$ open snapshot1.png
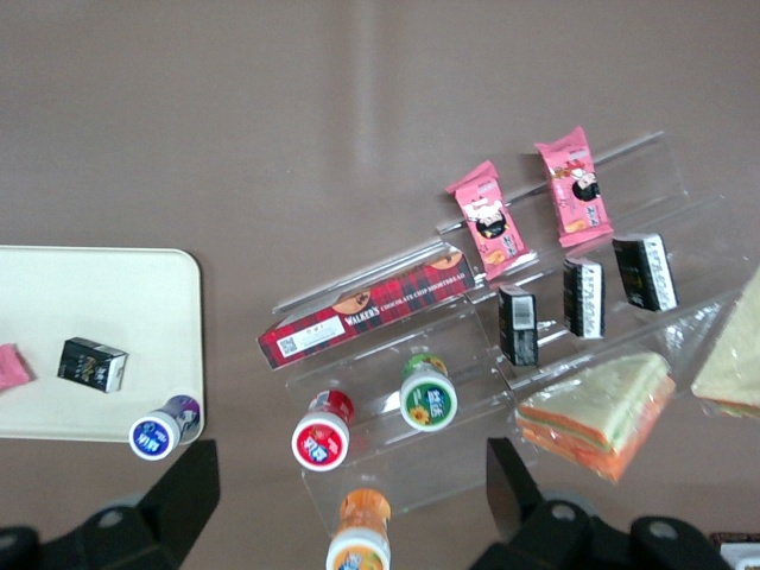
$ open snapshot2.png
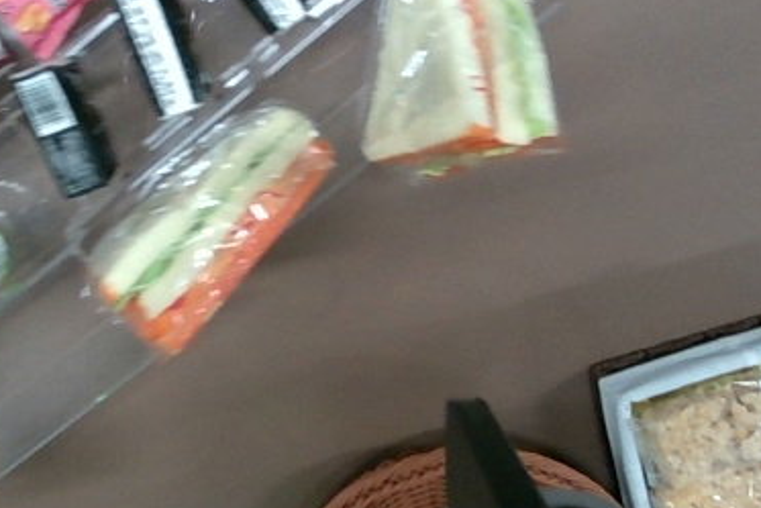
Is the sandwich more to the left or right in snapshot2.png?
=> left
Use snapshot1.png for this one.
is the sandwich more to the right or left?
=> right
